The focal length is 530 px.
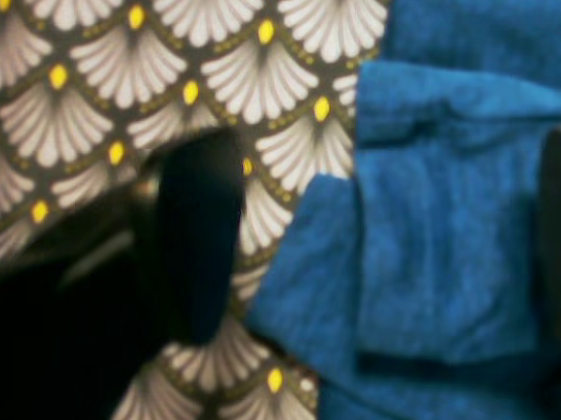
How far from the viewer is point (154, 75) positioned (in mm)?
166

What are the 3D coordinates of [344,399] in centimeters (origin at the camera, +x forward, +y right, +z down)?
(14.8, 1.8, 5.2)

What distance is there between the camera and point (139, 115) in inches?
6.61

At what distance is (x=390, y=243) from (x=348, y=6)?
0.070m

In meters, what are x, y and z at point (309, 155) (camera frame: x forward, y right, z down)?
(0.154, 0.009, -0.016)

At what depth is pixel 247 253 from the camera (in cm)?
16.0

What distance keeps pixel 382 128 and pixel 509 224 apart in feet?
0.133

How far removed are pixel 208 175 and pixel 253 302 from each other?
0.190 feet

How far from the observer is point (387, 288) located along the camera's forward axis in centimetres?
12.4

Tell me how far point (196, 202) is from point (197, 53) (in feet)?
0.262

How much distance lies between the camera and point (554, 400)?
13.1 cm

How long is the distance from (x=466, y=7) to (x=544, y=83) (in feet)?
0.093

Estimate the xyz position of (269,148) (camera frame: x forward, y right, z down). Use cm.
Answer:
(15.7, -0.2, -1.8)

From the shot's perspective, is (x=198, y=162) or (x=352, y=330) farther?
(x=352, y=330)

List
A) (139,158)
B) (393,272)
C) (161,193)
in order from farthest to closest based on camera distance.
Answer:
(139,158)
(393,272)
(161,193)

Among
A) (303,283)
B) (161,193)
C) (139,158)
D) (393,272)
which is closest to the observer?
(161,193)

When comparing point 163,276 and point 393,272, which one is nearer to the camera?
point 163,276

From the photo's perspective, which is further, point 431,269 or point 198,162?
point 431,269

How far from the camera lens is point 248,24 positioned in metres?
0.157

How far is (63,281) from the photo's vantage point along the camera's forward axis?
0.252 feet

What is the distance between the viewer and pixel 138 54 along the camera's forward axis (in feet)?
0.547

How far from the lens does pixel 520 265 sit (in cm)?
12.5

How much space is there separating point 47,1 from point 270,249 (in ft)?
0.327
